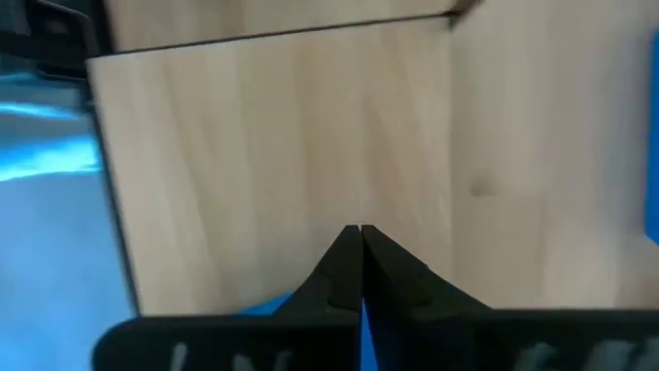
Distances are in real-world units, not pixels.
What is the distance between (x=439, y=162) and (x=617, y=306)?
0.173m

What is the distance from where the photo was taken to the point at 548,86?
196mm

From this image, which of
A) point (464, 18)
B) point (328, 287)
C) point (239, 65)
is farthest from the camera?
point (464, 18)

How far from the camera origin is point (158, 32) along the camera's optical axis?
0.214 meters

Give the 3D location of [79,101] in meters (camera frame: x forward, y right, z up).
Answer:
(0.211, -0.160, 0.053)

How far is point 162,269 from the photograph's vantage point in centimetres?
20.9

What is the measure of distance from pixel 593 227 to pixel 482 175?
0.261 ft

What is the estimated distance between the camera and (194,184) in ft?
0.622

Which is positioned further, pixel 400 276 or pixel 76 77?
pixel 76 77

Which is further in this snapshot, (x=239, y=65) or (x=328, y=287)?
(x=239, y=65)

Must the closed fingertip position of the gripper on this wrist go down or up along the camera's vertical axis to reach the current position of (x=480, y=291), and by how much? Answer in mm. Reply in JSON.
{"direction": "down", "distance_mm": 55}

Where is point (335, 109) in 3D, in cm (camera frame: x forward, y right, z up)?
(16.8, 0.3, 3.8)

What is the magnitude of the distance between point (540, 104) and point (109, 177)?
0.261 m

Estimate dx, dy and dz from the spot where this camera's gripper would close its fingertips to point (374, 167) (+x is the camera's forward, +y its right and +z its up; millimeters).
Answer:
(67, 13, 28)

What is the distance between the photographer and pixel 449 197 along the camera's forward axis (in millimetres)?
180

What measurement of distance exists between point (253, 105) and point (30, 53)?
0.124 meters

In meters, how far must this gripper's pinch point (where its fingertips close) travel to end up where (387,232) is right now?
0.081

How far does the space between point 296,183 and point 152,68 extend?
0.094m

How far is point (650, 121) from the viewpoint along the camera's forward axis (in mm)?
195

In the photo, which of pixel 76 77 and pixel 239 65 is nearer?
pixel 239 65

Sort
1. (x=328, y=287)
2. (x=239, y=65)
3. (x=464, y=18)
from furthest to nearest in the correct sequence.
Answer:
1. (x=464, y=18)
2. (x=239, y=65)
3. (x=328, y=287)

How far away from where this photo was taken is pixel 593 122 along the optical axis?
19.8cm

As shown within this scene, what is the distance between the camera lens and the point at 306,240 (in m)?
0.194

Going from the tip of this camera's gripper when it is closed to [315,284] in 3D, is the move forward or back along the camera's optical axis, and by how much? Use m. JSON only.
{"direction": "back", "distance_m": 0.042}

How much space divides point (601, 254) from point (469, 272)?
0.085m

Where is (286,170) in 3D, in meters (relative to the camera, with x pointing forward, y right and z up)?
(0.181, -0.023, 0.008)

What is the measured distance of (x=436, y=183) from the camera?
0.178 meters
